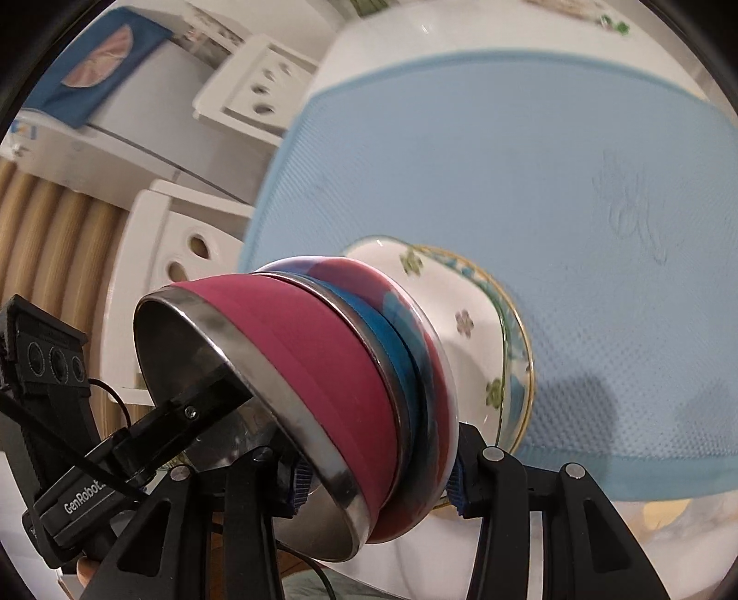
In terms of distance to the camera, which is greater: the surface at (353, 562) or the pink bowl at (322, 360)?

the surface at (353, 562)

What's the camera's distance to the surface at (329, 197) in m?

0.294 m

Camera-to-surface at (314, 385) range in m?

0.068 m

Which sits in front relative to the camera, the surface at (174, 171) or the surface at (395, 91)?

the surface at (395, 91)

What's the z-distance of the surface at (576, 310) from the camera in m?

0.165 m

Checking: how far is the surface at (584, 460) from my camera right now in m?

0.142 m

